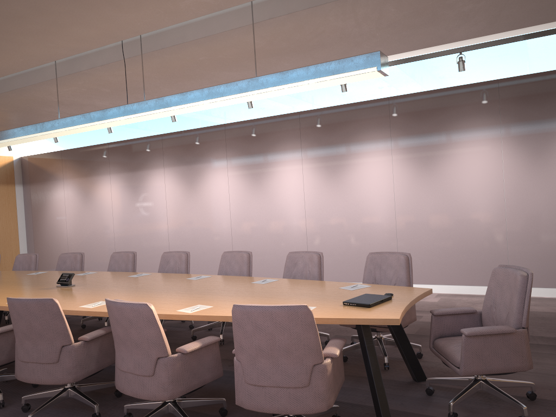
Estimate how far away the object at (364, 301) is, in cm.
352.2
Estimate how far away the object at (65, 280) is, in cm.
523.4
